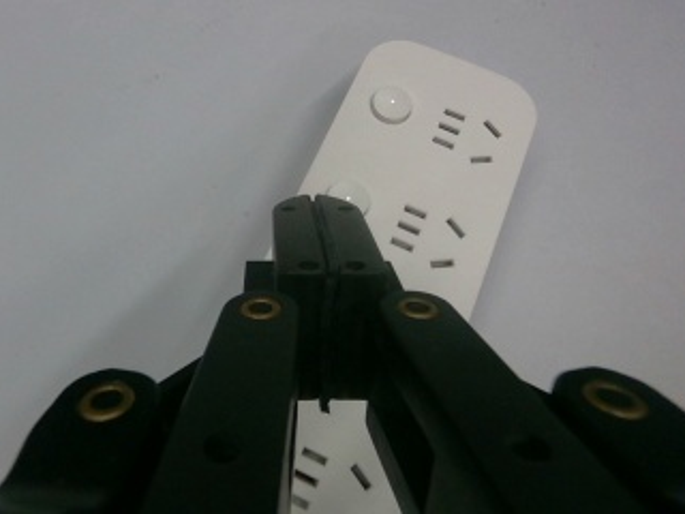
How much distance separates the camera from the round button at (392, 103)?
17 cm
With the gripper opened to 3.6 cm, will the round button at (392, 103) fit between the fingers? True or false?
True
